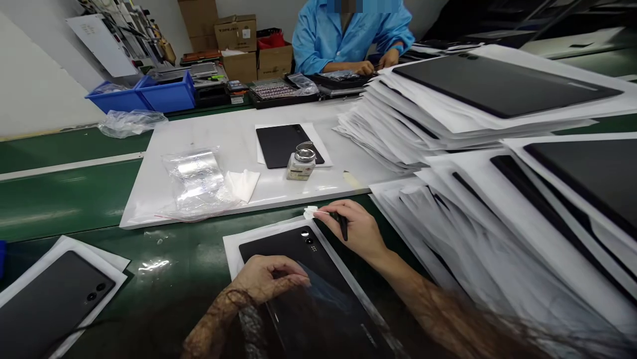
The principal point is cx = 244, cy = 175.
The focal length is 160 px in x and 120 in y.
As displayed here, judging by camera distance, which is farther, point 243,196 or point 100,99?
point 100,99

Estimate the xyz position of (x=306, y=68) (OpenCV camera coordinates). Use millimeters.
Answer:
(359, -826, 914)

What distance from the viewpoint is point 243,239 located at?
32.3 cm

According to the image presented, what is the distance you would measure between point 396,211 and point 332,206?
0.493 ft

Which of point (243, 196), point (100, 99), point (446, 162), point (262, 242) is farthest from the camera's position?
point (100, 99)

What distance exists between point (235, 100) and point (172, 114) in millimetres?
315

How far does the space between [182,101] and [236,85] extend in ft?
1.162

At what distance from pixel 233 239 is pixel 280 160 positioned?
291mm

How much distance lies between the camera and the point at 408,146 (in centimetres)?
32.2

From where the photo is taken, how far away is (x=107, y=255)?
1.138ft

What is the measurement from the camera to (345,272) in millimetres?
285

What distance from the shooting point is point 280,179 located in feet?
1.326

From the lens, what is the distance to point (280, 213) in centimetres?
36.6

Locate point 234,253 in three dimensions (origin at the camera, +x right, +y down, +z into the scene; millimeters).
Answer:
(-20, 202, 310)

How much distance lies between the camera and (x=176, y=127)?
0.626 metres

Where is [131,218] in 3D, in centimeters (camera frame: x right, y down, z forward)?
(-25.7, 12.9, 35.8)

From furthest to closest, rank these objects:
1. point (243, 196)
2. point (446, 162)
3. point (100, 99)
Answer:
point (100, 99), point (243, 196), point (446, 162)

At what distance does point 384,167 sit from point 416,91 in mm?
215

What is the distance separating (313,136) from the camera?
20.10 inches

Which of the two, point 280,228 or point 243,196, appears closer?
point 280,228

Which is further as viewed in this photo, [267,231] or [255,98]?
[255,98]

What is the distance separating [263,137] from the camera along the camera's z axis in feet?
1.709

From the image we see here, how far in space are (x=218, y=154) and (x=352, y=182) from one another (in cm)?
36.8
